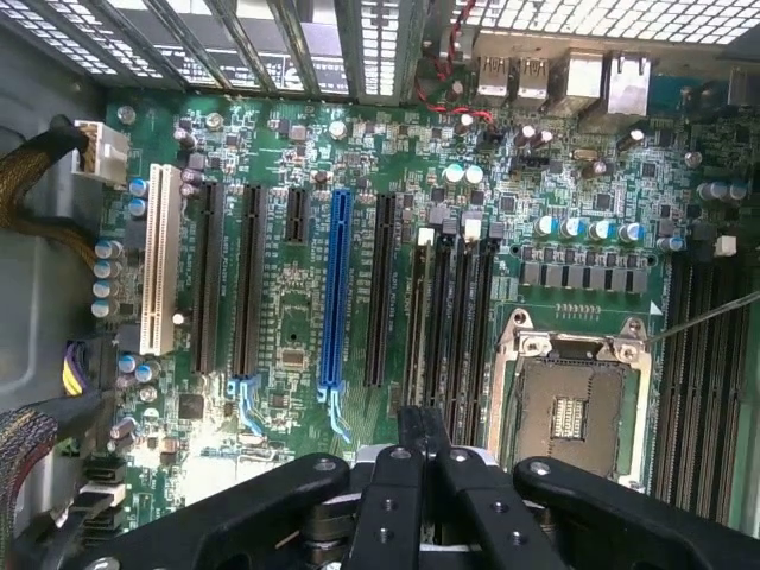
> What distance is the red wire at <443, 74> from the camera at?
Approximately 19.2 cm
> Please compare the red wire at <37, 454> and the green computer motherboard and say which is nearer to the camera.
The red wire
